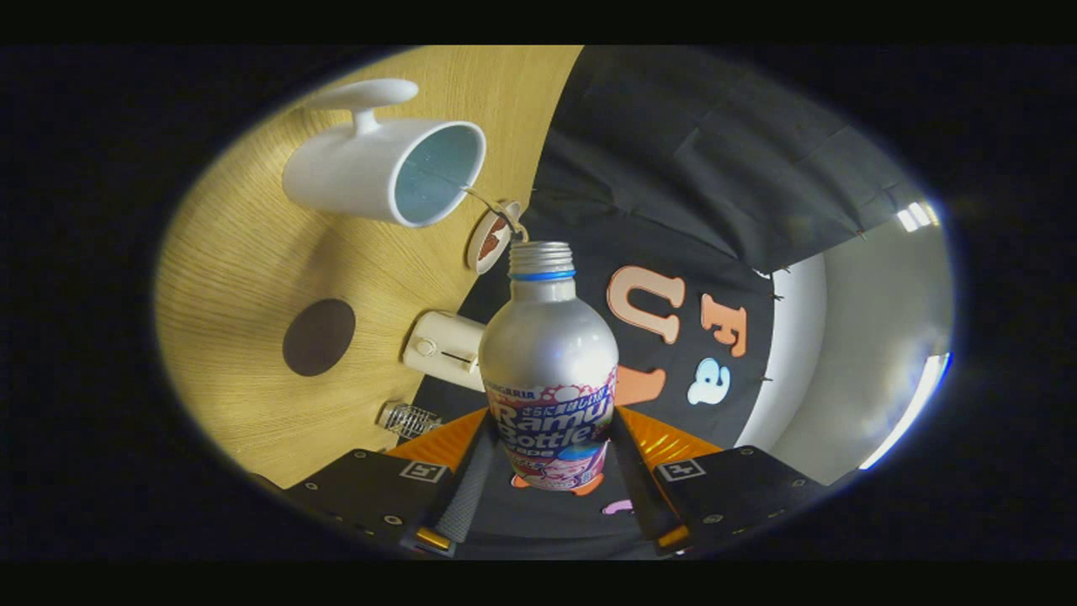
Suppose the camera faces due south. Is the white cup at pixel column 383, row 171 on the west or east side of the silver bottle at pixel column 548, row 348?
A. west
B. east

B.

Seen from the camera, does reaching the white cup from its right put the hand between the silver bottle at pixel column 548, row 348 and the white cup?
A. yes
B. no

A.

After turning the picture upside down, would the silver bottle at pixel column 548, row 348 end up nearer the bottom edge than the white cup?
A. no
B. yes

A.

